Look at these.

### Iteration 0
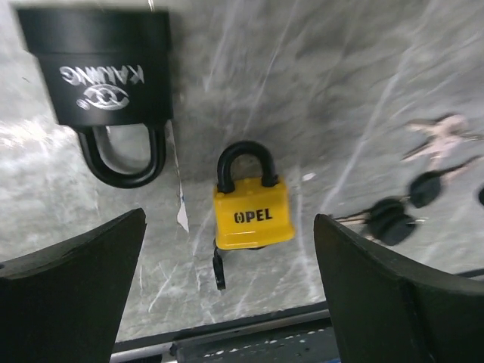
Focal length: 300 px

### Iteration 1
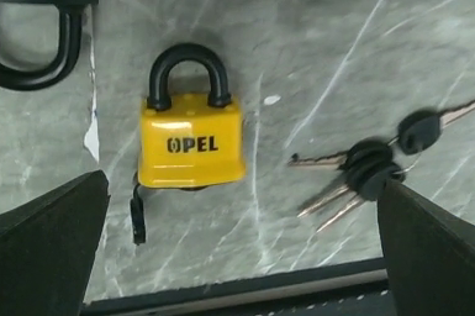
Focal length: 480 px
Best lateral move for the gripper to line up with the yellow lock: left.
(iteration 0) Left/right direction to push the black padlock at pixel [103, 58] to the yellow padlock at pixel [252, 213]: right.
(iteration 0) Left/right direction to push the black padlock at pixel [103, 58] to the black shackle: right.
